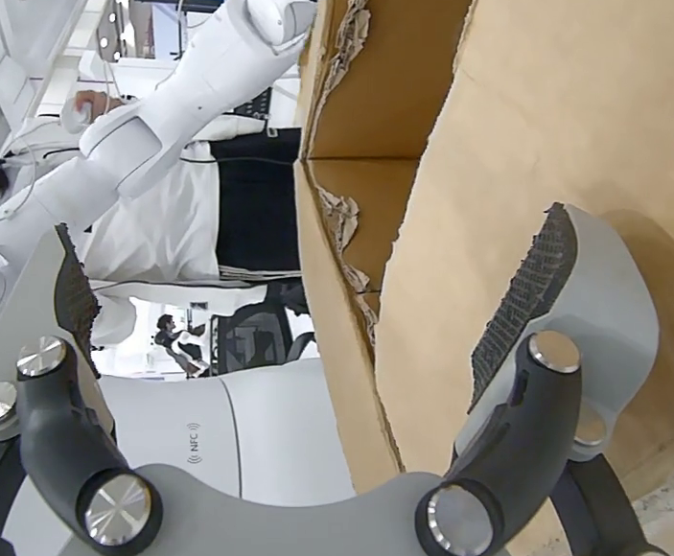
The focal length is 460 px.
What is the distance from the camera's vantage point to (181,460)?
1.425 ft

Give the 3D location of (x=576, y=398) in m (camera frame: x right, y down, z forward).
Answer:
(0.036, 0.019, 0.076)

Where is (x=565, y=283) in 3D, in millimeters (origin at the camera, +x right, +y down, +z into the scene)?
(39, 1, 84)

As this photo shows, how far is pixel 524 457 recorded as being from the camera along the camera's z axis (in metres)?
0.071

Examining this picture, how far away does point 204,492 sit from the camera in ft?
0.218

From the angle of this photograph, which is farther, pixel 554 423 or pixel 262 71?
pixel 262 71

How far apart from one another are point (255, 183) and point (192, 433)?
0.484m

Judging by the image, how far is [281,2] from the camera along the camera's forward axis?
1.606 feet

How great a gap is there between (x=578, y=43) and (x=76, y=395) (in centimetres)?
13.3

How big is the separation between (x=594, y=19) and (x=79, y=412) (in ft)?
0.444

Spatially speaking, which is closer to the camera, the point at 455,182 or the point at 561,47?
the point at 561,47

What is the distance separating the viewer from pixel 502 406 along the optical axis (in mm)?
78

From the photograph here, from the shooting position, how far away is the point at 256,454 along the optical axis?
0.451m

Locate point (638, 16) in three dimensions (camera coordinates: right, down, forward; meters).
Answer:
(0.065, -0.056, 0.093)

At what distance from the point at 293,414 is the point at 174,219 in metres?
0.453

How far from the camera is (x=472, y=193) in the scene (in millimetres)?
159

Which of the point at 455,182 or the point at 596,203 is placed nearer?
the point at 596,203

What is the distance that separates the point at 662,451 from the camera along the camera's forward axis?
0.341ft

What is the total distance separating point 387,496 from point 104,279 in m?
0.826

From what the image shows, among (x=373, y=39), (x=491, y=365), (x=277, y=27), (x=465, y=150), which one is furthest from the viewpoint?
(x=277, y=27)

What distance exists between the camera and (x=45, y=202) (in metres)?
0.575

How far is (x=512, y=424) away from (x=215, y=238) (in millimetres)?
776

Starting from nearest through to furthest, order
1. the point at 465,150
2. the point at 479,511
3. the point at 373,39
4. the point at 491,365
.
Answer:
the point at 479,511, the point at 491,365, the point at 465,150, the point at 373,39
